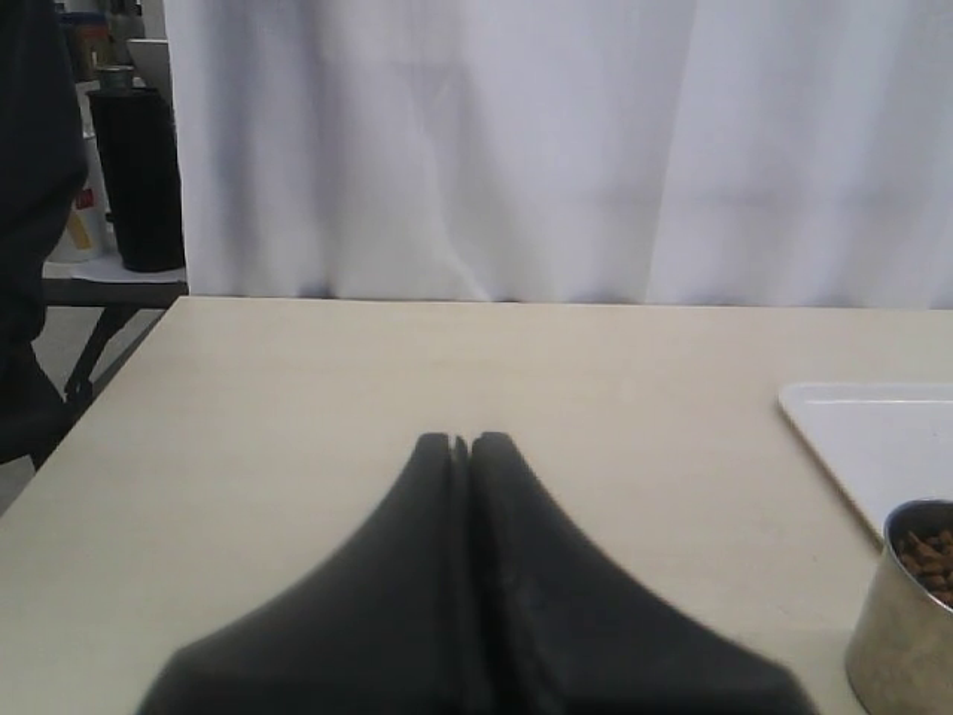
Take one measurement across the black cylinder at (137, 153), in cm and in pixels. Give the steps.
True span ~ 19.6 cm
Edge pixels: (127, 89), (157, 270)
Span in the image = sqrt((157 - 127)**2 + (270 - 89)**2) = 183 px
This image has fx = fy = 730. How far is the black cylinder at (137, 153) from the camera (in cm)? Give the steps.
Depth = focal length * true span / span in the image = 730 * 19.6 / 183 = 78.2 cm
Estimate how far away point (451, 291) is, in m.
0.691
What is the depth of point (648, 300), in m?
0.708
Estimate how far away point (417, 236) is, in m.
0.660
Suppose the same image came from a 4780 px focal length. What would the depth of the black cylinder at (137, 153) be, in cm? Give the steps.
Depth = focal length * true span / span in the image = 4780 * 19.6 / 183 = 512.0 cm
